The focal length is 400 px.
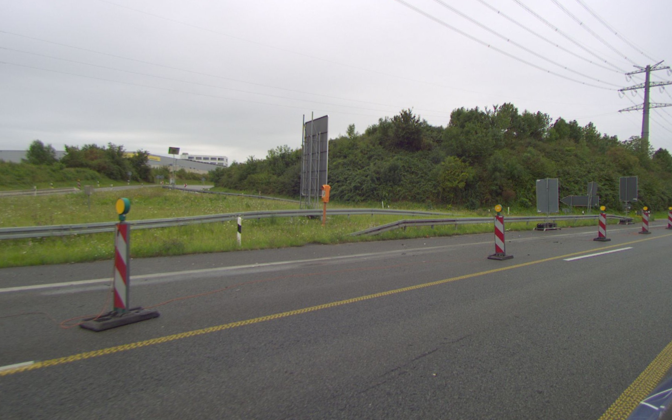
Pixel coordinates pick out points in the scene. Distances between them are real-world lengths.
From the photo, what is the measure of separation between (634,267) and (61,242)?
1431 centimetres

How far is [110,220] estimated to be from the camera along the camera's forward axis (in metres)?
15.3

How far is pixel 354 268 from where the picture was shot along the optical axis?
8.98 metres

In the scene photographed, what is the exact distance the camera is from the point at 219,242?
1262 cm

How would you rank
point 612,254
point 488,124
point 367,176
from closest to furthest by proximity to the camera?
point 612,254 → point 367,176 → point 488,124

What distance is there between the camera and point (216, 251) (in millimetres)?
11583

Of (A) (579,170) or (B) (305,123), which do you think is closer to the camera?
(B) (305,123)

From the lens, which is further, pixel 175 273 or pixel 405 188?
pixel 405 188

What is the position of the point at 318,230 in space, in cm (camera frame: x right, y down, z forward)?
(-68, 79, 1594)

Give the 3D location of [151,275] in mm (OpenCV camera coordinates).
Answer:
(-3612, 1233, 7887)

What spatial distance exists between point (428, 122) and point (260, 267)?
58612 mm

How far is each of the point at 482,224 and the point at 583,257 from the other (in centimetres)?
1158

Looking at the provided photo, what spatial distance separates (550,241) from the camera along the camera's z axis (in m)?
16.2

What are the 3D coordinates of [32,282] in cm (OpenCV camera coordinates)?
(-542, 124, 714)

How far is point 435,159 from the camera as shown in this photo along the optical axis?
201 feet

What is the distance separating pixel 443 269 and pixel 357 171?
2017 inches

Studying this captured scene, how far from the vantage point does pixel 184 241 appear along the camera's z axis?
12.2 meters

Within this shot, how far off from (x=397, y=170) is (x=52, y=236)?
1876 inches

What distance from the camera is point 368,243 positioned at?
1462 cm

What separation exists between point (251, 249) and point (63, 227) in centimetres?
565

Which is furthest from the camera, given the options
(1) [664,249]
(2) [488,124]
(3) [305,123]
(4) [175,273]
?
(2) [488,124]

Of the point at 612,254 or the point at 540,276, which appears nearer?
the point at 540,276

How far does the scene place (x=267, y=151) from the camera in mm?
72456
